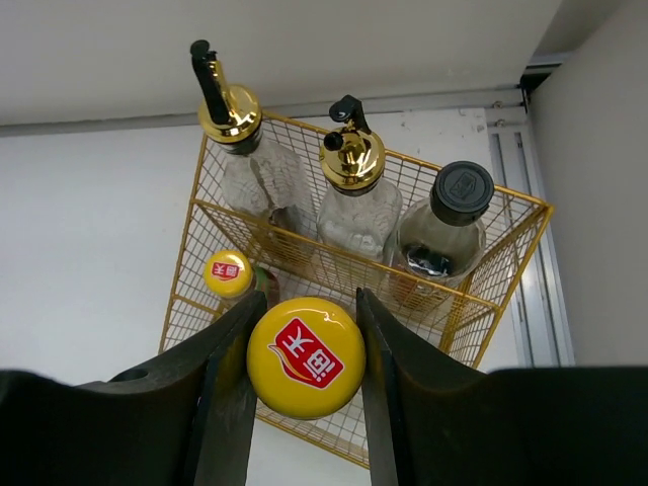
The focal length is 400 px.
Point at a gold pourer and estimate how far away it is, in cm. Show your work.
Location: (351, 152)
Opposite edges: (321, 163), (375, 133)
Size in pixels = sqrt((375 - 321)^2 + (163 - 133)^2) = 62 px
True size: about 3.3 cm
Distance = focal length * true size / size in pixels = 400 * 3.3 / 62 = 21.3 cm
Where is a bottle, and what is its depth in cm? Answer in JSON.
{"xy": [362, 203], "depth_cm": 24.6}
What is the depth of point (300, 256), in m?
0.392
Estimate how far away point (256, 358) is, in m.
0.104
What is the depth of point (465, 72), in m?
0.535
